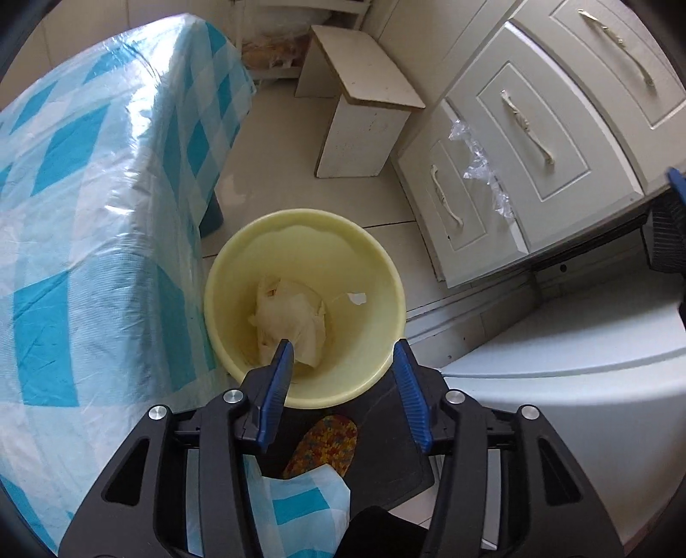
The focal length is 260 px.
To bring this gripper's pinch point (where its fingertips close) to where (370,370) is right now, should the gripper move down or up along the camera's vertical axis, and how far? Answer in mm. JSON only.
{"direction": "down", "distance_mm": 63}

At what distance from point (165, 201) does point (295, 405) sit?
20.0 cm

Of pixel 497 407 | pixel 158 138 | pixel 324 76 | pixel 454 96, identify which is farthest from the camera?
pixel 324 76

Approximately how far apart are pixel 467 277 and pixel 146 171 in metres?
0.511

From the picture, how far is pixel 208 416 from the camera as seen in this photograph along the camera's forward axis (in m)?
0.064

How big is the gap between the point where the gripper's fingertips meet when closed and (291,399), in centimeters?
13.4

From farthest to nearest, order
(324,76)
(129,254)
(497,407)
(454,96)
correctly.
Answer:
(324,76) → (454,96) → (497,407) → (129,254)

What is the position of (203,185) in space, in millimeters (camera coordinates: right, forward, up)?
(-185, 304, 126)

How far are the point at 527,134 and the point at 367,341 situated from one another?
1.204 ft

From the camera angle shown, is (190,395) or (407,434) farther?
(407,434)

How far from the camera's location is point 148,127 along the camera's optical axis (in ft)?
0.303

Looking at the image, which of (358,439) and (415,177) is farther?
(415,177)

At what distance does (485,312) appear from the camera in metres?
0.653

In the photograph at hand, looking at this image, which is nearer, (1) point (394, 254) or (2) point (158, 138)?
(2) point (158, 138)

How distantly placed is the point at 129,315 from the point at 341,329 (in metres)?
0.378

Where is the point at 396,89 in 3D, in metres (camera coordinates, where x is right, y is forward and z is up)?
(0.108, 0.418, 0.375)

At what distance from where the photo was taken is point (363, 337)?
14.10 inches

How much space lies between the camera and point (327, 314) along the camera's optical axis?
0.456 meters

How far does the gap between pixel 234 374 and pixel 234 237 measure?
139 mm

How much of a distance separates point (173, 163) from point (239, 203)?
0.427 metres

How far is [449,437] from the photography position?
6.1 cm

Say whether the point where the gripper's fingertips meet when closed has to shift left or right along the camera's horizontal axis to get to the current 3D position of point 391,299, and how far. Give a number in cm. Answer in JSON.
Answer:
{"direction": "right", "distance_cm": 5.7}

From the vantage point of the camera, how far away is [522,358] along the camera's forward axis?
341 mm

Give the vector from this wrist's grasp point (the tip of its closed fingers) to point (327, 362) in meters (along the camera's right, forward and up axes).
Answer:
(-0.024, 0.287, -0.100)

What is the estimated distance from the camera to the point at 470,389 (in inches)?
13.24

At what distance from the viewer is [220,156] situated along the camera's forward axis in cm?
33.5

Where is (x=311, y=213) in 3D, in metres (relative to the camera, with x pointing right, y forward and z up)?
(-0.035, 0.293, 0.075)
